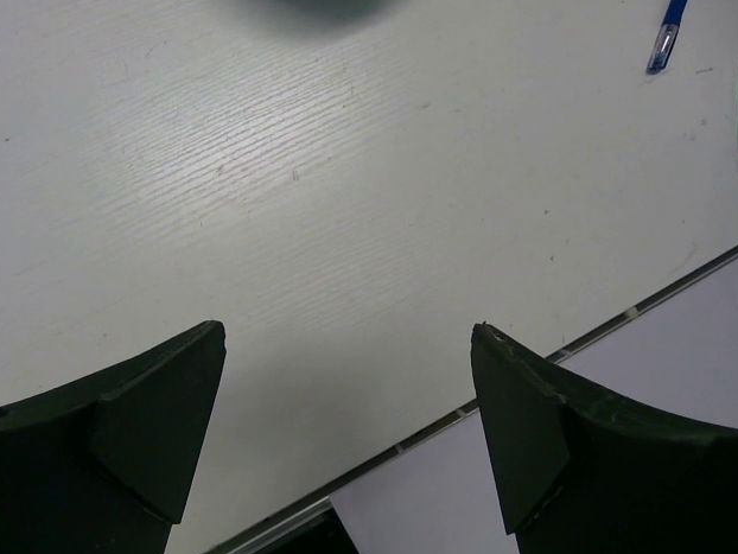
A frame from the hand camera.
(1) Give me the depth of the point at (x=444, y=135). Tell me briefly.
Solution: The point at (x=444, y=135) is at a depth of 13.0 inches.
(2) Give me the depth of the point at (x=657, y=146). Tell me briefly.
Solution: The point at (x=657, y=146) is at a depth of 14.5 inches.
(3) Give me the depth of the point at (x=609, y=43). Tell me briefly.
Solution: The point at (x=609, y=43) is at a depth of 13.9 inches.
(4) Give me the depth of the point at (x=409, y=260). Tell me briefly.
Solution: The point at (x=409, y=260) is at a depth of 13.0 inches.
